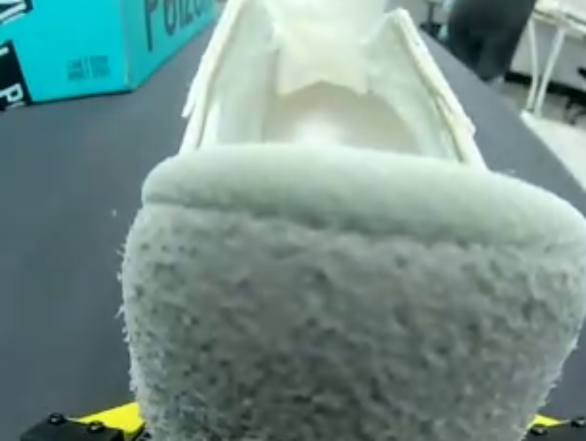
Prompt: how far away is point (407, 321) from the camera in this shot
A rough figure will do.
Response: Depth: 4 cm.

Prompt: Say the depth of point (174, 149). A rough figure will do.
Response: It's about 27 cm away.

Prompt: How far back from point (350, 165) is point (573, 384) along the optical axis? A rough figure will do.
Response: Depth difference is 8 cm.

